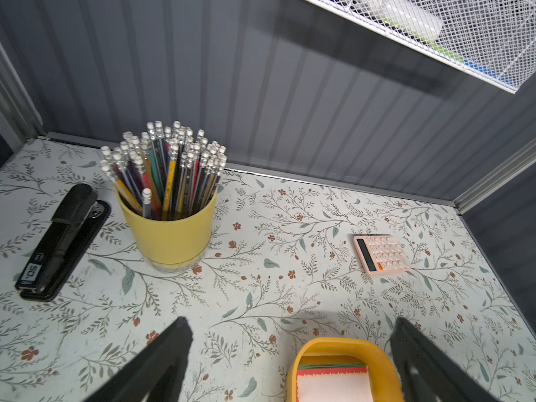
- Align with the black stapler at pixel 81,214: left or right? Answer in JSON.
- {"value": "left"}
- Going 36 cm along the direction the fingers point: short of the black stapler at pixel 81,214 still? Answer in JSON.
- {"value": false}
